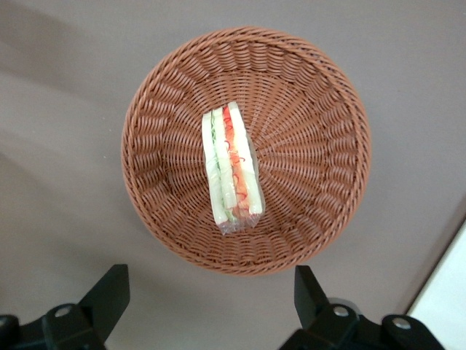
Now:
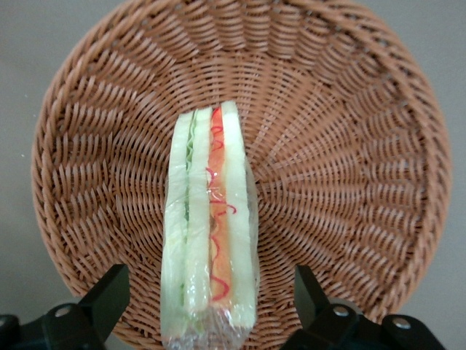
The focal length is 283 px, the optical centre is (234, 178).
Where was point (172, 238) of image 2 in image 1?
[213, 177]
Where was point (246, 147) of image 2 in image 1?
[246, 128]
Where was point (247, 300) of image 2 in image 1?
[257, 200]
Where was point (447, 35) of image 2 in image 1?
[362, 40]
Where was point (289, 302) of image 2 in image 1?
[290, 227]
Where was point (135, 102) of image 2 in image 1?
[173, 111]
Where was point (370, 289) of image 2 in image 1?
[336, 205]
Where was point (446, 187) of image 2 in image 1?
[366, 132]
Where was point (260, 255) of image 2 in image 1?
[266, 197]
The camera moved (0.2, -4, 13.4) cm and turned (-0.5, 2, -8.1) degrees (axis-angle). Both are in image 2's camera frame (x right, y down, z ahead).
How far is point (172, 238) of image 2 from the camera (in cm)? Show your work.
In image 1: (213, 177)
Lens distortion: small
Corrected for the turn = (213, 177) rotated by (0.5, -2, 8.1) degrees = (204, 171)
Disparity in y = 171 - 238 = -67 px
Pixels from centre = 171 - 178 = -7 px
Depth = (focal length * move down - pixels from centre * move ahead) / disparity = (283 * (-4) - (-7) * 13.4) / (-67) = (-1132 - (-93.8)) / (-67) = -1038.2 / (-67) = 15.5 cm
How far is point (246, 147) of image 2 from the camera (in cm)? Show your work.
In image 1: (246, 128)
Lens distortion: small
Corrected for the turn = (246, 128) rotated by (0.5, -2, 8.1) degrees = (243, 127)
Disparity in y = 127 - 147 = -20 px
Pixels from centre = 127 - 178 = -51 px
Depth = (focal length * move down - pixels from centre * move ahead) / disparity = (283 * (-4) - (-51) * 13.4) / (-20) = (-1132 - (-683.4)) / (-20) = -448.6 / (-20) = 22.4 cm
